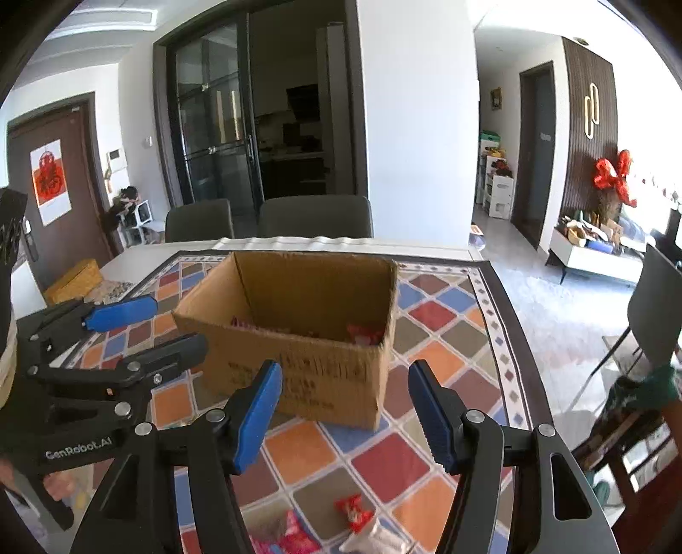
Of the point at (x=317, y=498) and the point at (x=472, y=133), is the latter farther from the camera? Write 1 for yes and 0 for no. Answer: 1
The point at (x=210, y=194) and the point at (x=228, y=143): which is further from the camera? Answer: the point at (x=210, y=194)
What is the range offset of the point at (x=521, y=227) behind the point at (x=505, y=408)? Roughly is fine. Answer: approximately 2.4 metres
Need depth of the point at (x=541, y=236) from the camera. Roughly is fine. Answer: approximately 2.1 metres
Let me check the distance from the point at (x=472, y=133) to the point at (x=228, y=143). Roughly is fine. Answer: approximately 1.5 metres
